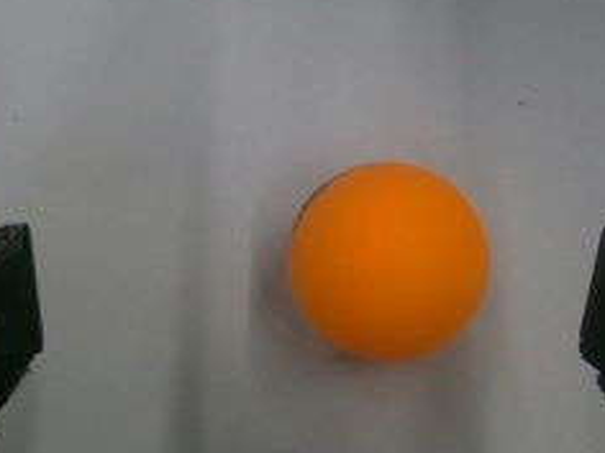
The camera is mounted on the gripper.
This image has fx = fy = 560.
Could you tell me the width of the orange ball?
A: 5 mm
B: 38 mm
C: 19 mm
D: 10 mm
=> B
Could you estimate how far the orange ball is from the camera?
A: 99 mm
B: 67 mm
=> A
